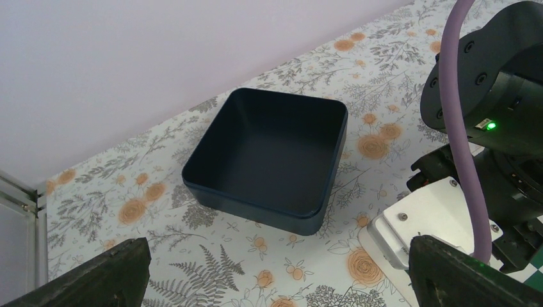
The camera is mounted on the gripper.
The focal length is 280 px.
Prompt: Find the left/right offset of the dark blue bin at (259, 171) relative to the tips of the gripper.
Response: 2.6 centimetres to the left.

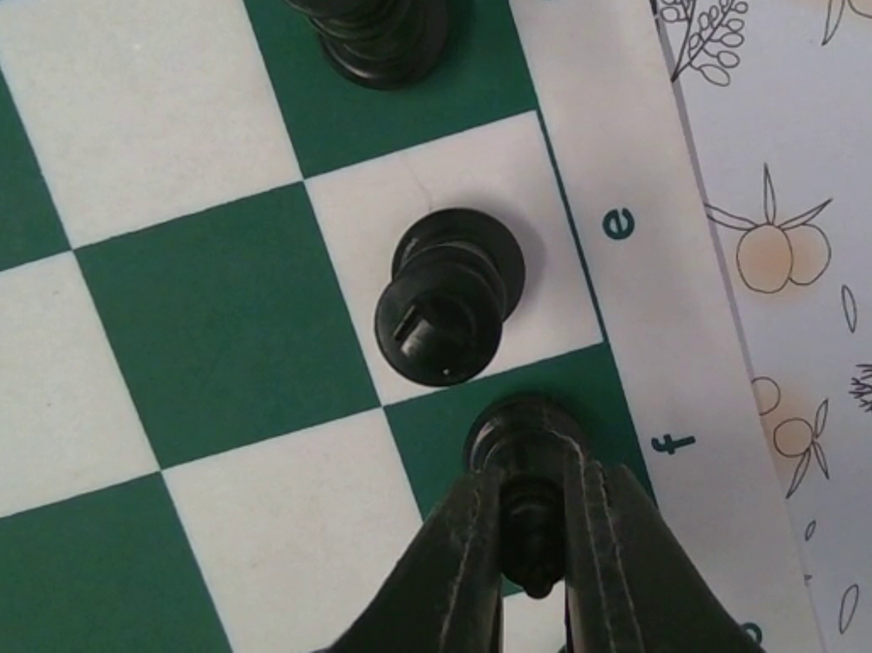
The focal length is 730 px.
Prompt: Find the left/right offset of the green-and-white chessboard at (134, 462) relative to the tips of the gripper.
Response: 6.5 centimetres to the left.

